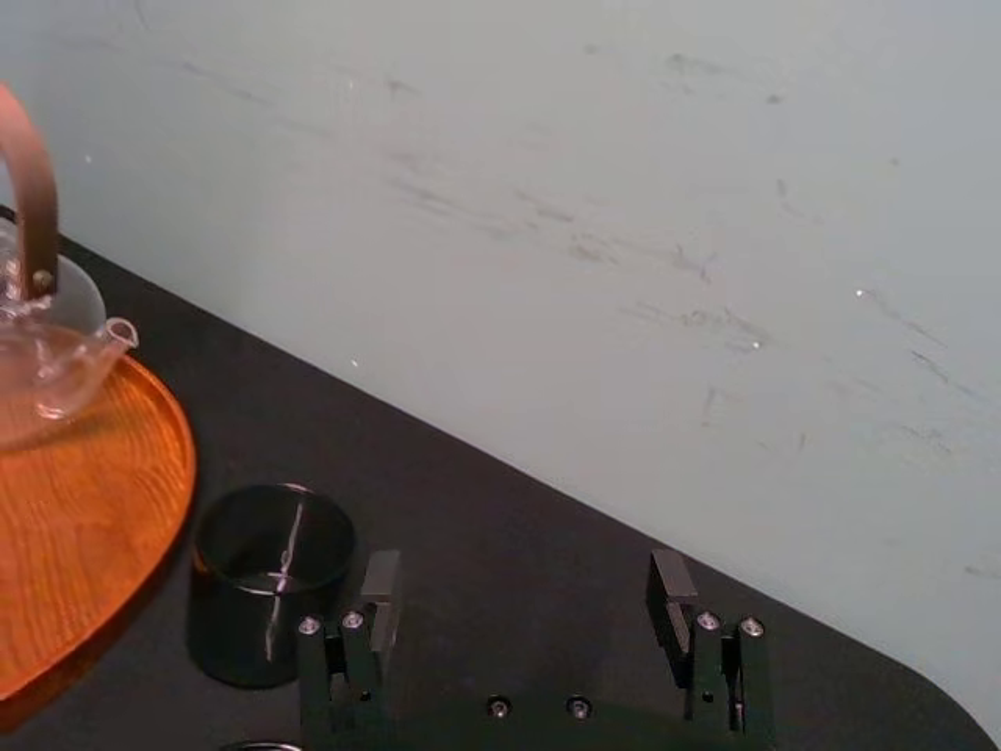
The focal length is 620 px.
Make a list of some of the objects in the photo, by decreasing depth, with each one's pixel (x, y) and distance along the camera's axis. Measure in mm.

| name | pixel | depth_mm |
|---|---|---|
| glass teapot | [49, 371] | 306 |
| round wooden tray | [91, 509] | 304 |
| black cup | [268, 557] | 299 |

